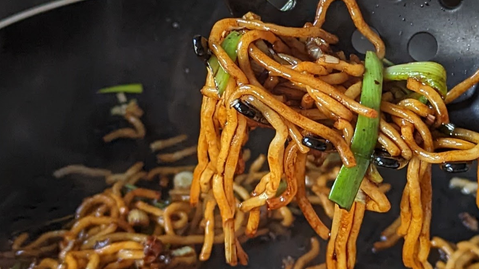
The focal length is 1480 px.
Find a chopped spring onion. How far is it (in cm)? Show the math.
Pixel: (362, 135)
Edge pixels: (345, 207), (378, 58)
Size in pixels = √((378 − 345)² + (207 − 58)²) = 153 px
Actual size ≈ 4.3 cm
Distance from the camera = focal length × actual size ÷ size in pixels = 1480 × 4.3 ÷ 153 = 41.6 cm
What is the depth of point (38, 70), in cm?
51.6
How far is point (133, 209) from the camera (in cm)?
50.9
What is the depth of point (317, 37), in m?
0.435
